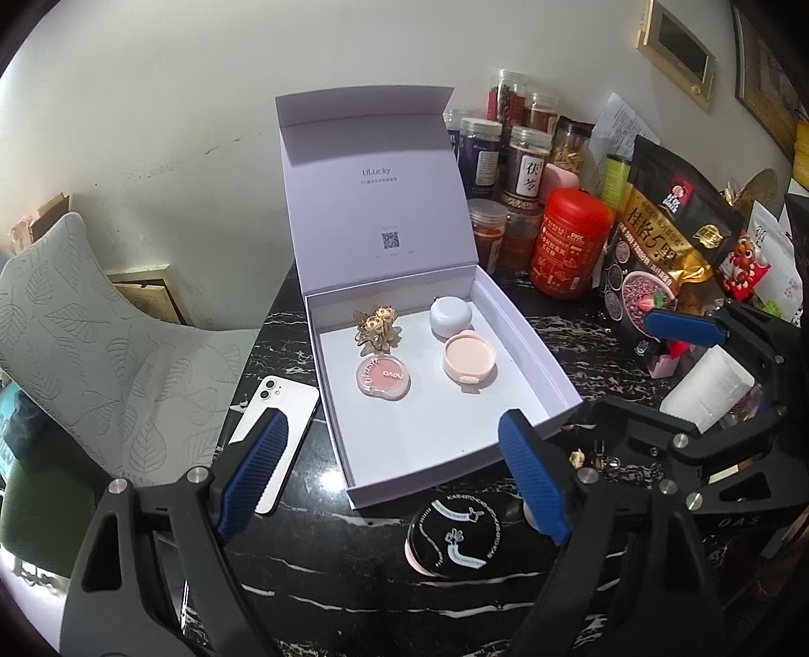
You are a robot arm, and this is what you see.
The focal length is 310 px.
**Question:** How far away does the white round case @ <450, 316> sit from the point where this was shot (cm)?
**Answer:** 34.9 cm.

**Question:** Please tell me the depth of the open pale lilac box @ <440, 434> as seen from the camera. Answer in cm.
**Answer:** 28.4 cm.

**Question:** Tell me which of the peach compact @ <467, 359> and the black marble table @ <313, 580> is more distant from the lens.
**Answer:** The peach compact.

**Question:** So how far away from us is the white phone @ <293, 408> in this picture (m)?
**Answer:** 0.297 m.

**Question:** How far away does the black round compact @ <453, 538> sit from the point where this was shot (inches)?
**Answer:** 6.8 in.

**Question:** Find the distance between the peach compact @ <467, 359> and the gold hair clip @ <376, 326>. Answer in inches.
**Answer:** 4.1 in.

